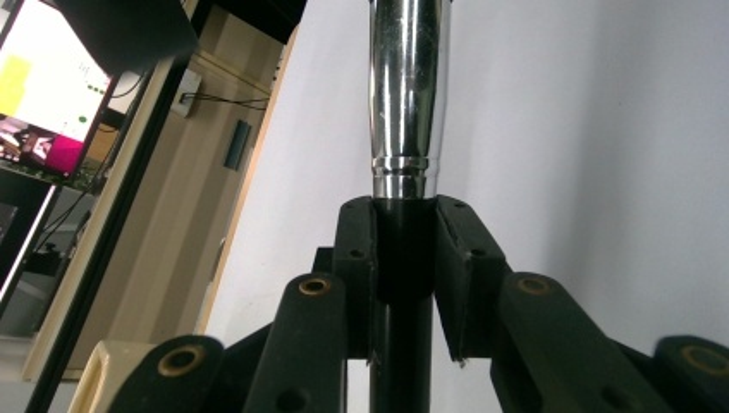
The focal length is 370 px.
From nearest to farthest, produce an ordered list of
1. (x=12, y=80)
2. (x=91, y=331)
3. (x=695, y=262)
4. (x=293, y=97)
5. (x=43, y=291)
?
(x=695, y=262) → (x=293, y=97) → (x=91, y=331) → (x=12, y=80) → (x=43, y=291)

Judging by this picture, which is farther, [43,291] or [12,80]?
[43,291]

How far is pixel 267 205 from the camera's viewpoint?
391 millimetres

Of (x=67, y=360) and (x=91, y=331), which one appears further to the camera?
(x=91, y=331)

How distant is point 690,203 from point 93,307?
1459mm

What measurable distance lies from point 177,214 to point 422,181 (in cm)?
145.5

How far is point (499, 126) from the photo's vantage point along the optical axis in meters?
0.186

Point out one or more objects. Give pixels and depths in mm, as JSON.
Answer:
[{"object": "silver ferrule", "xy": [408, 85], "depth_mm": 87}, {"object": "lit monitor", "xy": [52, 95], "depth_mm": 1414}]

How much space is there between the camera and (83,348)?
3.737ft

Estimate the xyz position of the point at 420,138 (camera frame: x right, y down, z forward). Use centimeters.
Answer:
(1.3, -1.6, 8.9)

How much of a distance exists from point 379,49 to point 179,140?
4.856 ft

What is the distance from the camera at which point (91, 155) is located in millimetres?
1584

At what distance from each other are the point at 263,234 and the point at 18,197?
1519mm

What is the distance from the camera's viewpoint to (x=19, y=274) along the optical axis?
135.0 centimetres

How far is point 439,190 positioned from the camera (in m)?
0.204

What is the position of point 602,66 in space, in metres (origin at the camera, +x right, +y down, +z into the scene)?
(0.098, -0.058, 0.153)

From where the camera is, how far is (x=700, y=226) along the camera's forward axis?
11.2 centimetres

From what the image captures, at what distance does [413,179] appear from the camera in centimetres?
9.1
